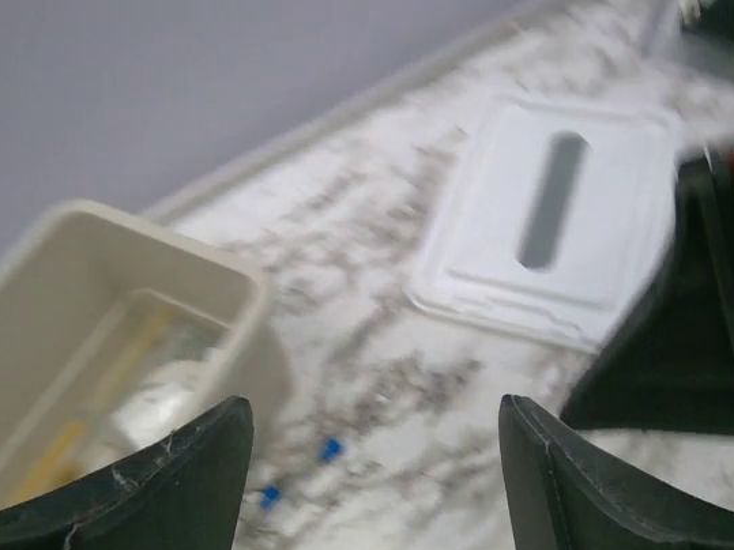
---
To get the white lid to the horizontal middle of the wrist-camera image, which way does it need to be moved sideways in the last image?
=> Left.
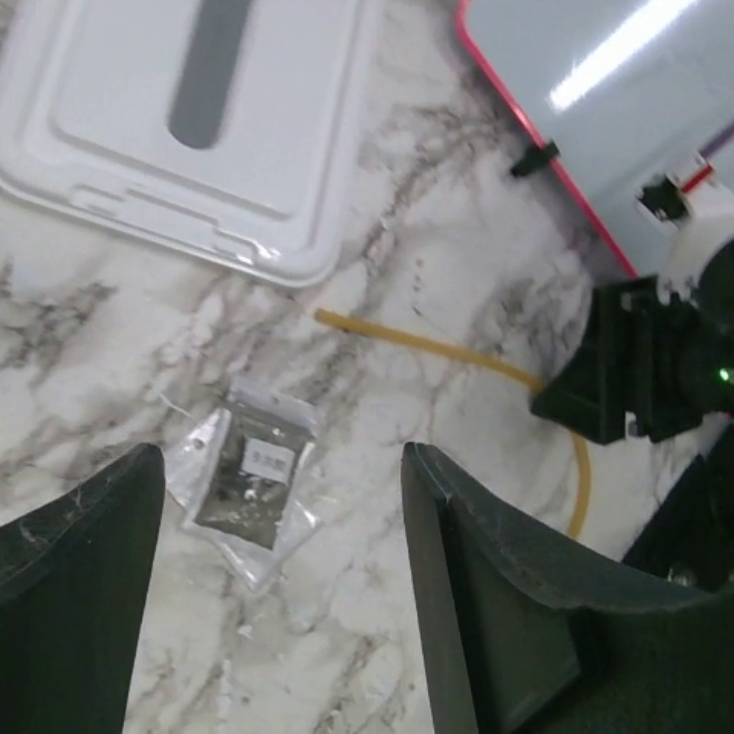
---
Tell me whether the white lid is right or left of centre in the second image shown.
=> Left.
